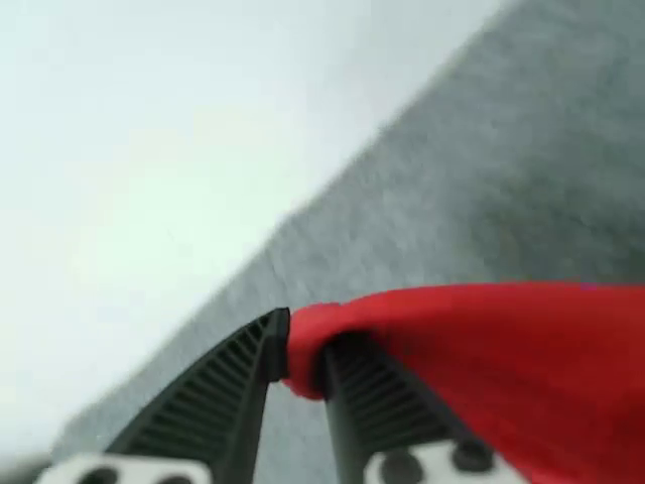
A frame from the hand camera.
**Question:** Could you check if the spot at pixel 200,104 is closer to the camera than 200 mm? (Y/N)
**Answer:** N.

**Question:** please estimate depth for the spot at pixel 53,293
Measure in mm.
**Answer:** 327 mm.

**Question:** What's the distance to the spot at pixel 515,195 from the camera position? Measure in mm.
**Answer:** 271 mm.

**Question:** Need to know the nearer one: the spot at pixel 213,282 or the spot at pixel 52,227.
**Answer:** The spot at pixel 52,227.

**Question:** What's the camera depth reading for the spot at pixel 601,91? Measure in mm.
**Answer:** 258 mm.

